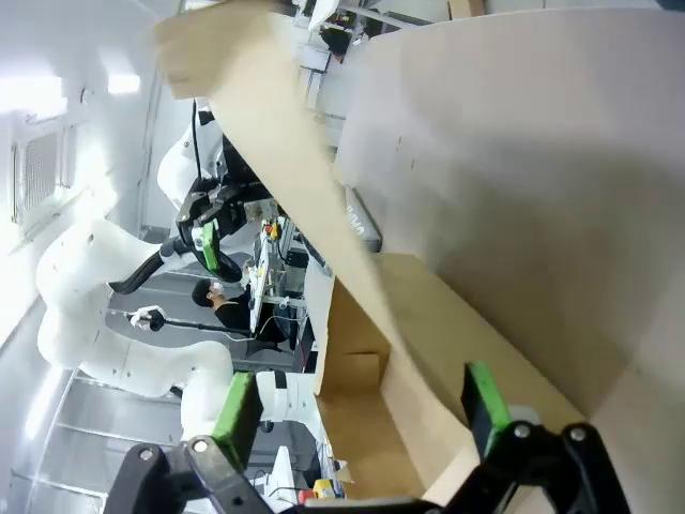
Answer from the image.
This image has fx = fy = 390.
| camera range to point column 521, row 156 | 0.279 m |
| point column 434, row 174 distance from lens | 0.412 m |
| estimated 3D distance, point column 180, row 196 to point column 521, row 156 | 0.370 m |
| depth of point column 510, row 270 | 0.281 m |
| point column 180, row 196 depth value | 0.431 m |
